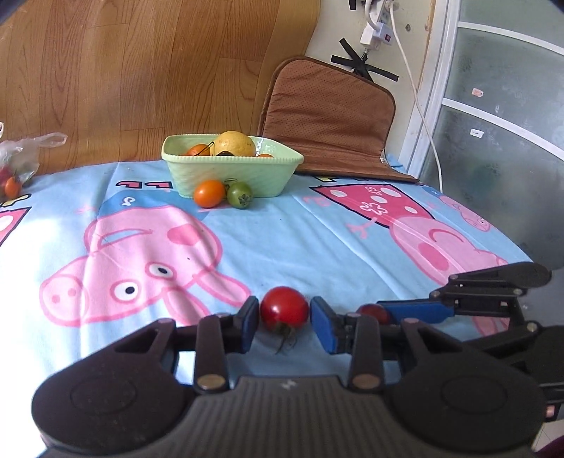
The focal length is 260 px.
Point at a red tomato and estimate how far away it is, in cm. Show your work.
Location: (282, 305)
Edges: (282, 286), (285, 325)
Size in pixels = √((285 − 282)² + (325 − 286)²) = 39 px
Real size ≈ 2.3 cm
Distance = focal length × real size ÷ size in pixels = 260 × 2.3 ÷ 39 = 15.3 cm
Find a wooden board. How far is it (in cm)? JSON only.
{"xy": [118, 75], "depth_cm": 31.2}
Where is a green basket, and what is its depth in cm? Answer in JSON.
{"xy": [267, 175], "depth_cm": 29.3}
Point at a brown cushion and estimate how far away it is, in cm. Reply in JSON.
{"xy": [322, 110], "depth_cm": 52.1}
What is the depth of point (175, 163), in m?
0.24
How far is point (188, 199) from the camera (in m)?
0.28
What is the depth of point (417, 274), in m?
0.24
